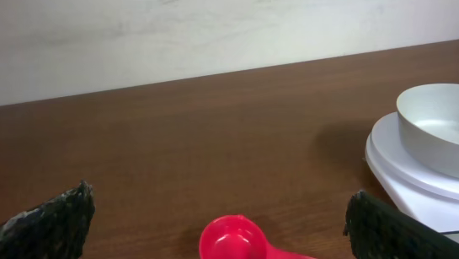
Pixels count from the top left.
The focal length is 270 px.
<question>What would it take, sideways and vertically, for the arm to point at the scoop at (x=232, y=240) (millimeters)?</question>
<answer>right by 8 mm / down by 148 mm</answer>
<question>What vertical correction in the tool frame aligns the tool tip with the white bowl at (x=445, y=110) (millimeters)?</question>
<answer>down by 70 mm</answer>
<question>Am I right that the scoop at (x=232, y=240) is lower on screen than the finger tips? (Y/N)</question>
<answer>Y</answer>
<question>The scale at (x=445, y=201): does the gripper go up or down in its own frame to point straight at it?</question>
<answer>down</answer>
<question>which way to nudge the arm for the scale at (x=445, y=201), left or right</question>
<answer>right</answer>
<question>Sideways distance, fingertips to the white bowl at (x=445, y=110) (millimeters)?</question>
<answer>right by 257 mm</answer>
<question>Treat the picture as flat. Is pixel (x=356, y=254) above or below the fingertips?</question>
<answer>below</answer>
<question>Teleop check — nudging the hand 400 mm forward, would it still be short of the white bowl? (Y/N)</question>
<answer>N</answer>
